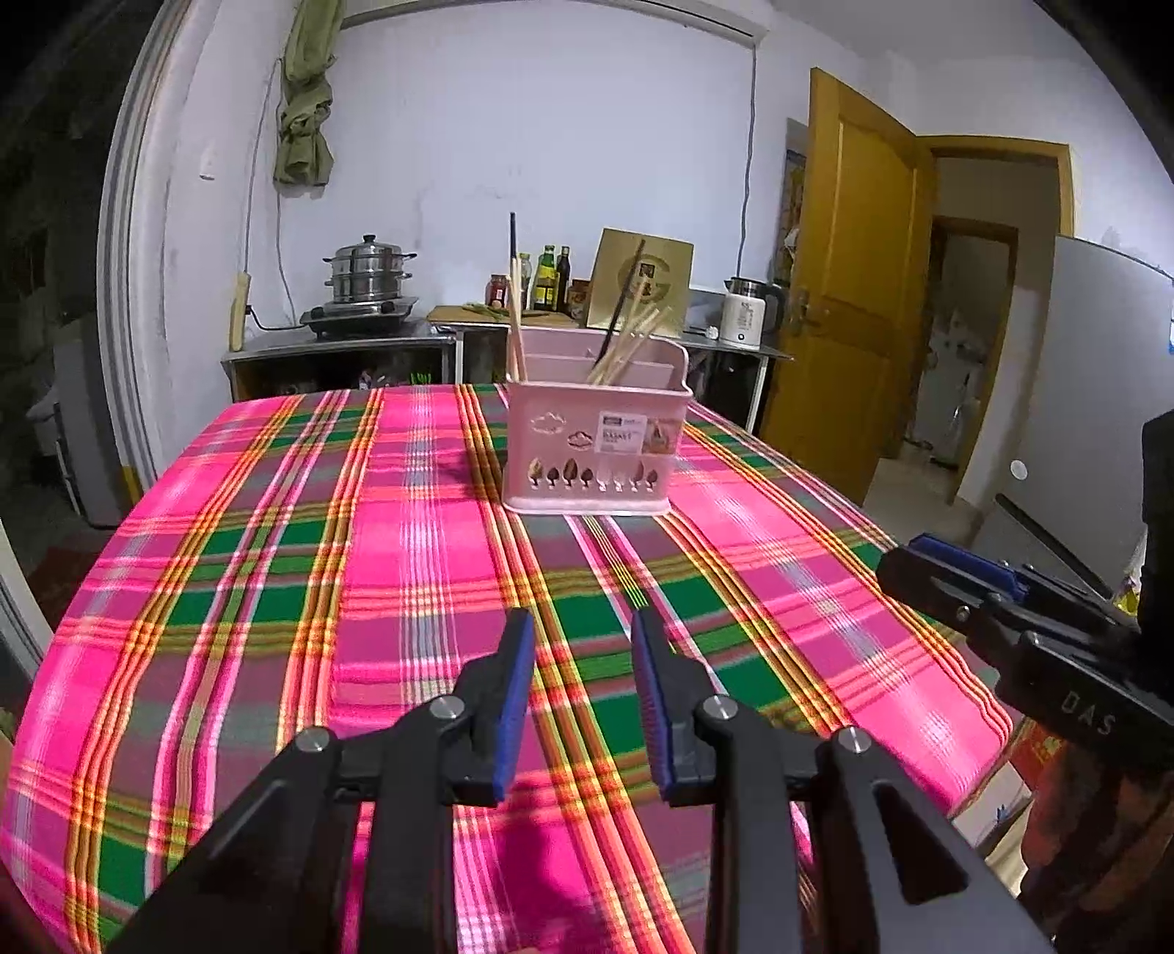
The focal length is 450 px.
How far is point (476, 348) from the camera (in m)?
1.487
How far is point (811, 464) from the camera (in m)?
1.768
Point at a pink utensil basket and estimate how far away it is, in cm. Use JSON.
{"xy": [588, 448], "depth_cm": 35.3}
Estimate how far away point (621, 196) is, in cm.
142.7
